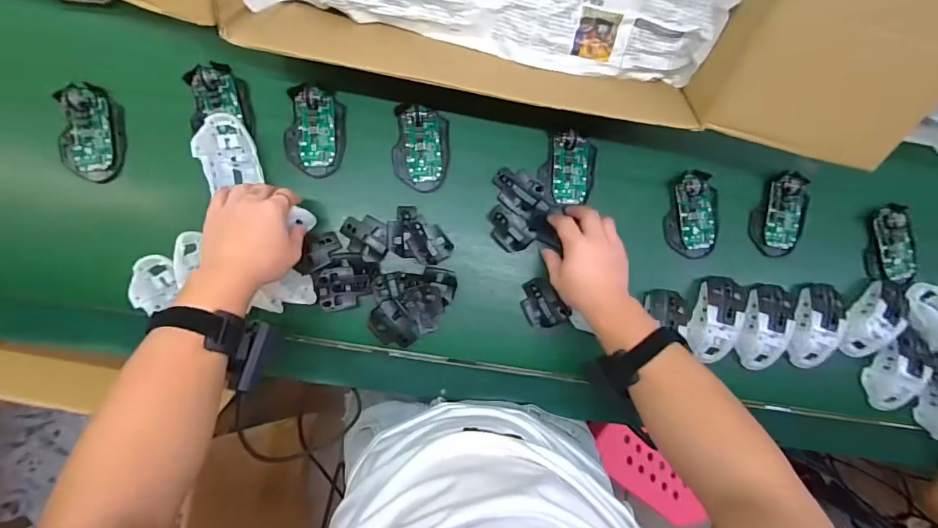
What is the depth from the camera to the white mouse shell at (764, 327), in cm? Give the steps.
Opposite edges: (776, 285), (754, 370)
Real size across the line of sight ~ 11.8 cm
Size in pixels = sqrt((776 - 754)**2 + (370 - 285)**2) = 88 px
Focal length ~ 440 px
Distance = focal length * real size / size in pixels = 440 * 11.8 / 88 = 59.0 cm
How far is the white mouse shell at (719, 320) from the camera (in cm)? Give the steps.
Opposite edges: (729, 278), (704, 362)
Real size across the line of sight ~ 11.8 cm
Size in pixels = sqrt((729 - 704)**2 + (362 - 278)**2) = 88 px
Distance = focal length * real size / size in pixels = 440 * 11.8 / 88 = 59.0 cm
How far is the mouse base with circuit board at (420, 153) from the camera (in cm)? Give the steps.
Opposite edges: (420, 104), (420, 192)
Real size across the line of sight ~ 11.4 cm
Size in pixels = 192 - 104 = 88 px
Distance = focal length * real size / size in pixels = 440 * 11.4 / 88 = 57.0 cm
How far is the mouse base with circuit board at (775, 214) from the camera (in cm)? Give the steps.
Opposite edges: (791, 171), (768, 257)
Real size across the line of sight ~ 12.4 cm
Size in pixels = sqrt((791 - 768)**2 + (257 - 171)**2) = 89 px
Distance = focal length * real size / size in pixels = 440 * 12.4 / 89 = 61.3 cm
